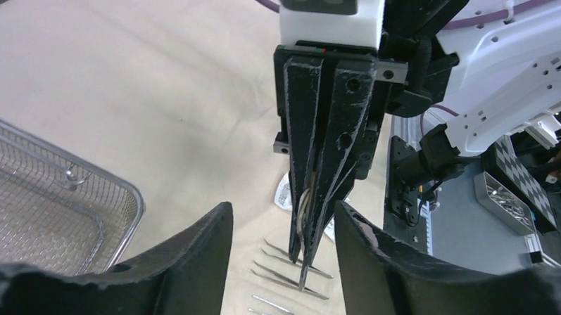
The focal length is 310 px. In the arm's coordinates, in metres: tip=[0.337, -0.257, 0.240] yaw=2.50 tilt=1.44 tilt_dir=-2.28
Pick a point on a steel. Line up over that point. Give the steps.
Steel: at (62, 210)
Going straight down, the gripper lands at: (182, 284)
Error right in the picture ≈ -0.126 m
Error up in the picture ≈ 0.057 m
Picture right, in the arm's axes = (cos(yaw), sin(yaw)) = (cos(2.50), sin(2.50)) = (-0.801, 0.598)
Picture up, in the arm's axes = (-sin(yaw), cos(yaw)) = (-0.598, -0.801)
Move = error right · picture right + error up · picture up = -0.126 · (-0.801, 0.598) + 0.057 · (-0.598, -0.801) = (0.067, -0.121) m
New position = tip + move = (0.337, -0.257) + (0.067, -0.121) = (0.404, -0.378) m
Distance to move = √(0.067² + (-0.121)²) = 0.138 m
Lined up already (within 0.02 m)? 0.138 ≥ 0.02, so no
